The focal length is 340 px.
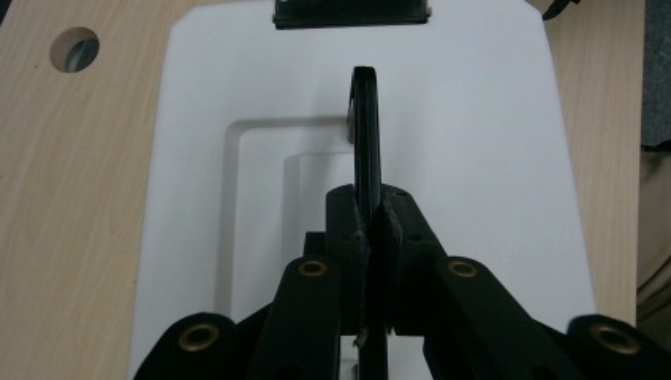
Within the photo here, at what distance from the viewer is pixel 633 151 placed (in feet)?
0.92

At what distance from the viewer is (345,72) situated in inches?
5.51

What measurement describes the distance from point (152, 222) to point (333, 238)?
0.292ft

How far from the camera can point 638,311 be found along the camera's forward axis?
35.8cm

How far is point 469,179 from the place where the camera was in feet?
0.40

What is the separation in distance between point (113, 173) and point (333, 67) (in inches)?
10.09

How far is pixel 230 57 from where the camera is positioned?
15.0 centimetres

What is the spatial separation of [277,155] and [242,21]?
0.219ft

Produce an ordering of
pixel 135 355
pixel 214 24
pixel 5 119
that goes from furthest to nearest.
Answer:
pixel 5 119, pixel 214 24, pixel 135 355

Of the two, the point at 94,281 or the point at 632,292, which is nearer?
the point at 632,292

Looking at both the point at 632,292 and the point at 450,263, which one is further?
the point at 632,292

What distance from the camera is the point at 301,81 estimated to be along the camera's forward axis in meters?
0.14

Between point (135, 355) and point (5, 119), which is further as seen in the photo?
point (5, 119)

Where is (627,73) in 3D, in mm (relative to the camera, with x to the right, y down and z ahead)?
(252, -101, 295)

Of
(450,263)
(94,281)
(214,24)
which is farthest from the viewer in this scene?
(94,281)

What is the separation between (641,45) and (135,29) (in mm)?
464

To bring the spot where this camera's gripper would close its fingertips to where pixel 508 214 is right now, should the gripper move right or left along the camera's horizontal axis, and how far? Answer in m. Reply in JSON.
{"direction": "right", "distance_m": 0.049}

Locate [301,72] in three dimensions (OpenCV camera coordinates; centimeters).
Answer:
(-1.4, -4.9, 14.3)

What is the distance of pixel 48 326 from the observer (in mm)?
278

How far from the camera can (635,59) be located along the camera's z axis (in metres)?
0.30

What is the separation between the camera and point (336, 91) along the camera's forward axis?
0.454 ft

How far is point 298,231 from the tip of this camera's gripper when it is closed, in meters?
0.03

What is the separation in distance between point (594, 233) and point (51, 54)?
515 millimetres

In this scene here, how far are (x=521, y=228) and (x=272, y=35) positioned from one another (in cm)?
12.6

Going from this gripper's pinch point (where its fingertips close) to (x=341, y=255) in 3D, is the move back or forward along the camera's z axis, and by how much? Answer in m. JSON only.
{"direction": "back", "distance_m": 0.037}

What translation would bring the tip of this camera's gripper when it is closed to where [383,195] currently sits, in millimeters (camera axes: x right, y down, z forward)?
(4, -6, -13)

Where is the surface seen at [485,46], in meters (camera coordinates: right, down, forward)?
(0.060, -0.057, 0.136)
